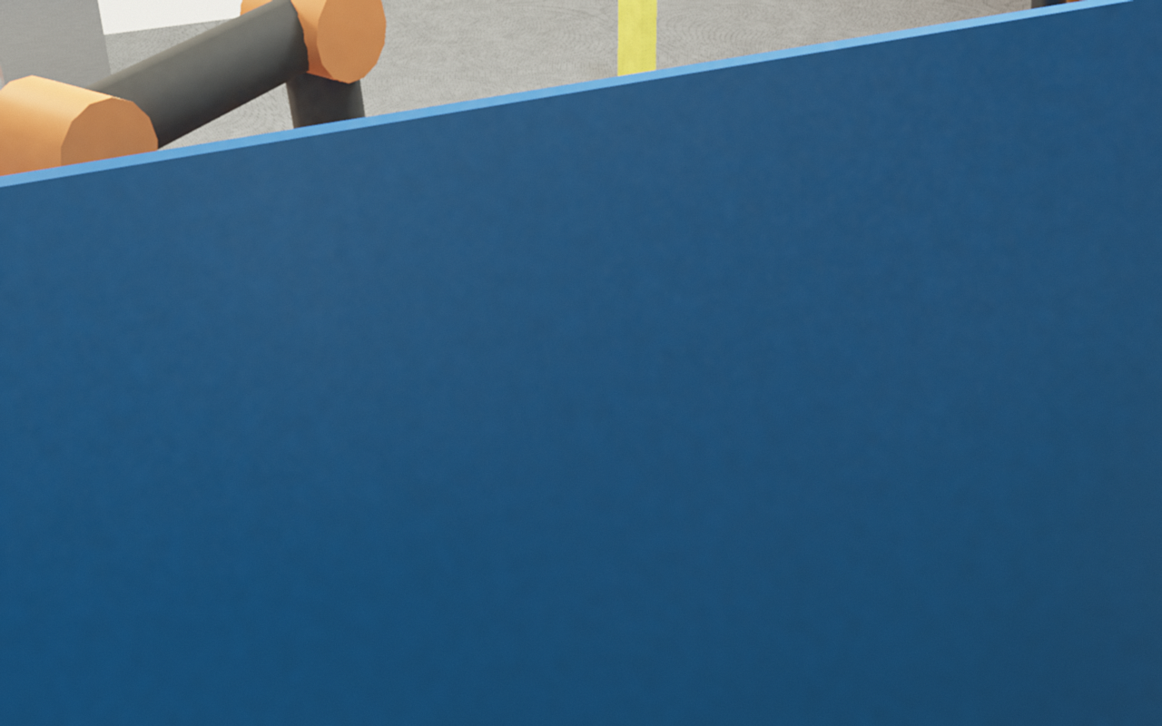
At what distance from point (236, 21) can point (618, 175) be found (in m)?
0.440

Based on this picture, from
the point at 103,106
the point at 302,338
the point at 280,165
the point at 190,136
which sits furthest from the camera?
the point at 190,136

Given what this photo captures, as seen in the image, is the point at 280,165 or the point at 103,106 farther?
the point at 103,106

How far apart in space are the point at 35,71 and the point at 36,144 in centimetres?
357.8

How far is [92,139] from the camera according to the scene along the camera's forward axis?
114.3 centimetres

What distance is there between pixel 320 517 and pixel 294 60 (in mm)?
471

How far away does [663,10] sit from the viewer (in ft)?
19.817

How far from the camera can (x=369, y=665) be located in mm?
1214

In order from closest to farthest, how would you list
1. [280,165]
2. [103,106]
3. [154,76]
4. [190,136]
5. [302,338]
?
[280,165] → [302,338] → [103,106] → [154,76] → [190,136]

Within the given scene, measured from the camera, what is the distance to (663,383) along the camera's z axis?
4.026ft

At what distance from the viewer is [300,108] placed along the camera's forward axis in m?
1.405

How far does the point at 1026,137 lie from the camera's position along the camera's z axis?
130.0 cm

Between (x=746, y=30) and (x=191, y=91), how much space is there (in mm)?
4766

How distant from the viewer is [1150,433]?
1.597 m

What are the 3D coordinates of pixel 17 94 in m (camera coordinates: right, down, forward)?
(-0.476, -0.227, 1.170)

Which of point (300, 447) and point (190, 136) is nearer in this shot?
point (300, 447)

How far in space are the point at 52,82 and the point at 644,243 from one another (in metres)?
0.526

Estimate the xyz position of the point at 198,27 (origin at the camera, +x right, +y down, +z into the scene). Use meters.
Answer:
(-1.621, -1.421, 5.861)

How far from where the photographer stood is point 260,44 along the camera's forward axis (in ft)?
4.258

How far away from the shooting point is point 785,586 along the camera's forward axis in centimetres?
142.1

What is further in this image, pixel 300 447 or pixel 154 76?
pixel 154 76

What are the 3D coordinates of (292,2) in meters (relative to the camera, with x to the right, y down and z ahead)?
(-0.280, -0.350, 1.343)

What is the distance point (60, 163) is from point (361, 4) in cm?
36.9
